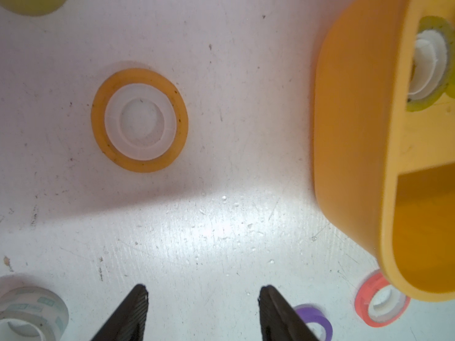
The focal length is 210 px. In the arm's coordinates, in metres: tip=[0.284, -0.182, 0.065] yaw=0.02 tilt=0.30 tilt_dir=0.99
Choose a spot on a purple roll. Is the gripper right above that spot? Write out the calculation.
Purple roll: pixel (308, 313)
Going straight down, the gripper lands at: (188, 238)
Gap right in the image ≈ 0.104 m
Gap up in the image ≈ -0.075 m
Image right, in the arm's axes = (cos(yaw), sin(yaw)) = (cos(0.02), sin(0.02)) = (1.000, 0.020)
Image up, in the arm's axes = (-sin(yaw), cos(yaw)) = (-0.020, 1.000)
Move = gap right * image right + gap up * image up = 0.104 * (1.000, 0.020) + (-0.075) * (-0.020, 1.000) = (0.105, -0.073) m
Goal = tip + move = (0.284, -0.182) + (0.105, -0.073) = (0.389, -0.255) m
Length of the move = sqrt(0.105^2 + (-0.073)^2) = 0.128 m
Lined up (within 0.02 m)? 0.128 >= 0.02, so no
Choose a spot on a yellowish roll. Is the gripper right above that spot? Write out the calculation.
Yellowish roll: pixel (435, 37)
Going straight down, the gripper lands at: (188, 238)
Gap right in the image ≈ 0.154 m
Gap up in the image ≈ 0.123 m
Image right, in the arm's axes = (cos(yaw), sin(yaw)) = (cos(0.02), sin(0.02)) = (1.000, 0.020)
Image up, in the arm's axes = (-sin(yaw), cos(yaw)) = (-0.020, 1.000)
Move = gap right * image right + gap up * image up = 0.154 * (1.000, 0.020) + 0.123 * (-0.020, 1.000) = (0.152, 0.126) m
Goal = tip + move = (0.284, -0.182) + (0.152, 0.126) = (0.436, -0.056) m
Length of the move = sqrt(0.152^2 + 0.126^2) = 0.197 m
Lined up (within 0.02 m)? 0.197 >= 0.02, so no
